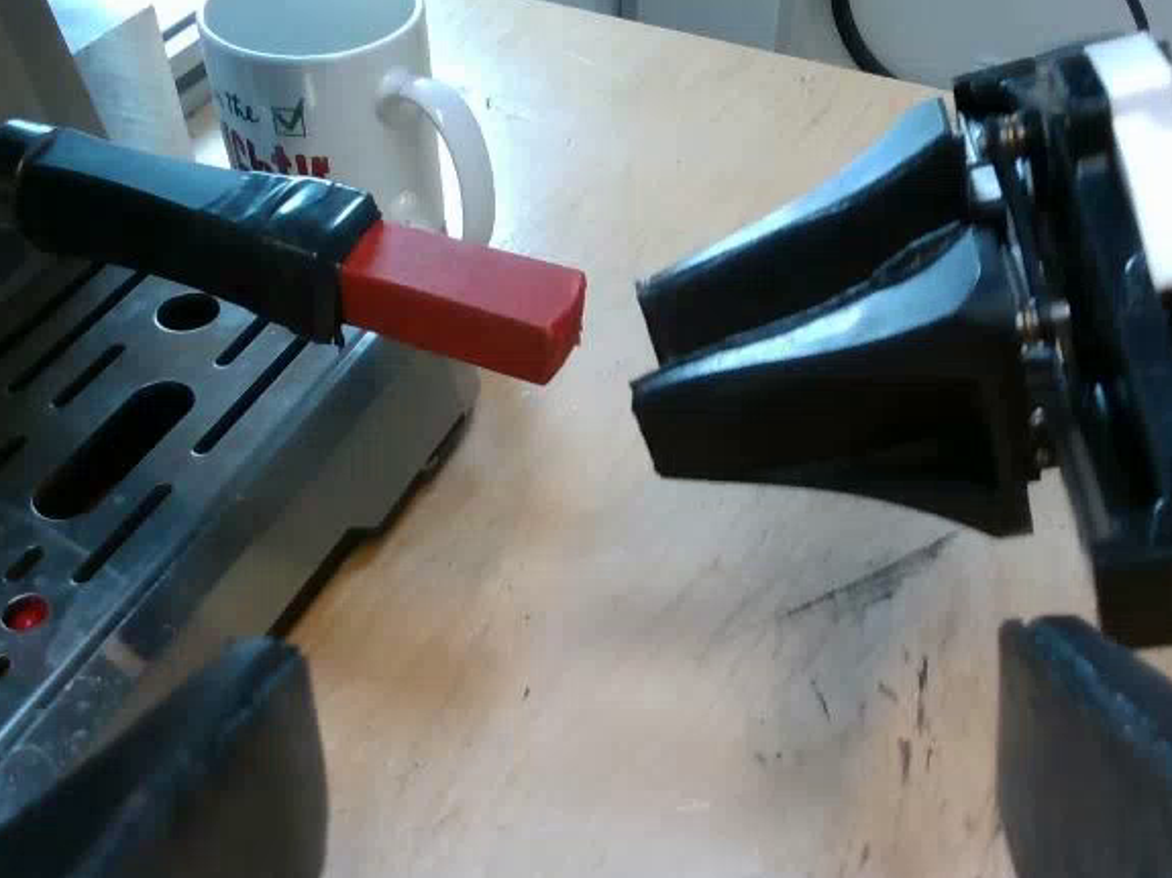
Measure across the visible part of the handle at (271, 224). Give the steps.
True size ≈ 2.8 cm
Opposite edges: (244, 306), (288, 177)
Size in the image = √((288 − 244)² + (306 − 177)²) = 136 px
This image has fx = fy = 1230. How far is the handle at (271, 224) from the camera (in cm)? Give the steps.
Distance from the camera = focal length × true size / size in the image = 1230 × 2.8 / 136 = 25.3 cm
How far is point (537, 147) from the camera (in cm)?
56.4
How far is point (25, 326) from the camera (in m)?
0.379
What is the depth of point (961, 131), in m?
0.242
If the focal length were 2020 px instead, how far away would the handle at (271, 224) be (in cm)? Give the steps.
Distance from the camera = focal length × true size / size in the image = 2020 × 2.8 / 136 = 41.6 cm
